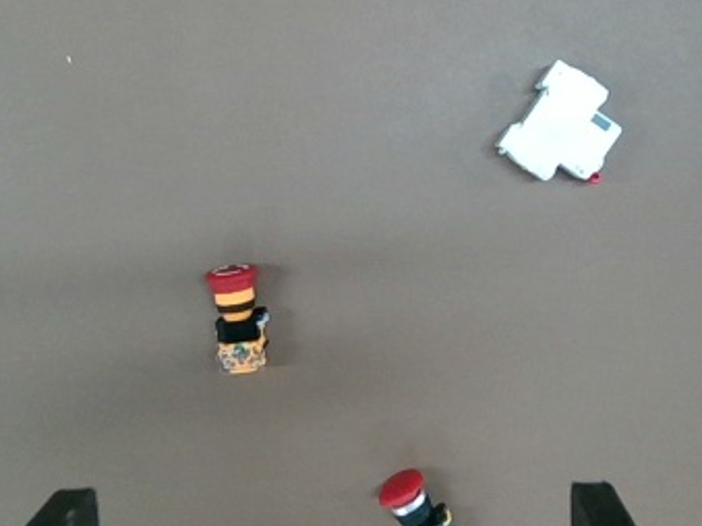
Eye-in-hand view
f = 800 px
Query: Euclidean distance, fingertips → the yellow-and-black red pushbutton? Tell me briefly.
Result: approx 43.7 centimetres
Query: How far must I translate sideways so my jaws align with the white breaker-like block? Tell me briefly.
Result: Best guess: 13.6 centimetres to the right.
Query: Using the camera on the wrist, should the hand be nudged up or down to point right at the white breaker-like block? Answer in a sentence.
Result: Move the hand up.
Query: what's the forward distance to the white breaker-like block from the fingertips along the tool axis
Answer in a sentence.
Result: It's 40.9 centimetres.
